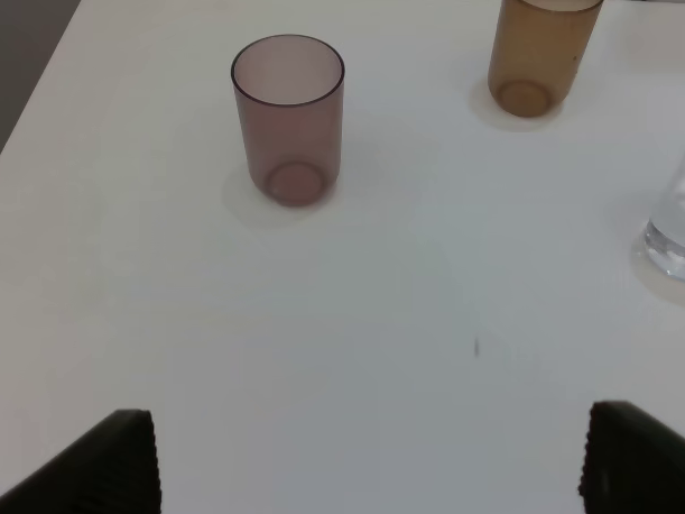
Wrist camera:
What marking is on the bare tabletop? A small dark smudge
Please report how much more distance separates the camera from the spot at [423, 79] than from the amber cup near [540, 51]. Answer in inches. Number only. 3.0
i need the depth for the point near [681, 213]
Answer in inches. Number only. 15.7
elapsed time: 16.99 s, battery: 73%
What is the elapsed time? The elapsed time is 16.99 s.
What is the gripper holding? The gripper isn't holding anything.
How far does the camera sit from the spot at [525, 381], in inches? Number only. 14.5
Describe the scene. A pale tabletop holds a translucent pinkish cup and a translucent amber-brown cup. Part of a clear, glass-like object shows at the right edge. Two dark gripper fingers are visible at the bottom corners.
